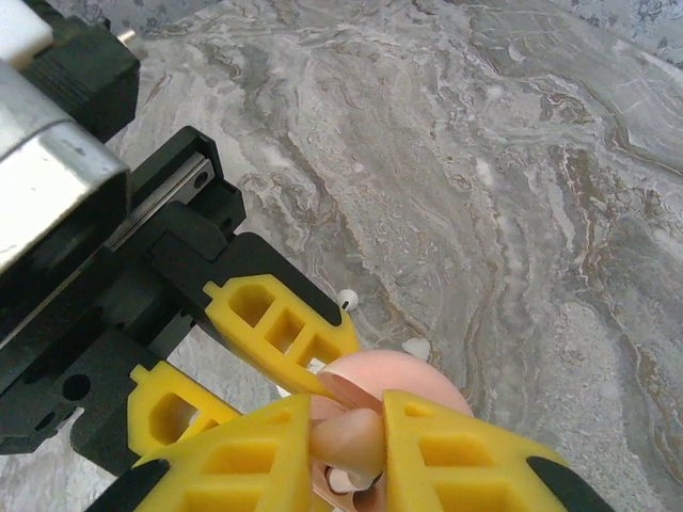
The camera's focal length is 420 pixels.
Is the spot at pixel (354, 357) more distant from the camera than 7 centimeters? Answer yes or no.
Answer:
Yes
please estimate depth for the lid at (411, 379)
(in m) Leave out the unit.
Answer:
0.099
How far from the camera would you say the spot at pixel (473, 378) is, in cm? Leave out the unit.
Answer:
28.5
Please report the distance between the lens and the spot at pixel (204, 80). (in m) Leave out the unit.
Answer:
0.473
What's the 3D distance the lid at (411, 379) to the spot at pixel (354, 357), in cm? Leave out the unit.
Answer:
1.4
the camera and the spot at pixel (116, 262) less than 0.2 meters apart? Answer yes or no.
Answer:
Yes
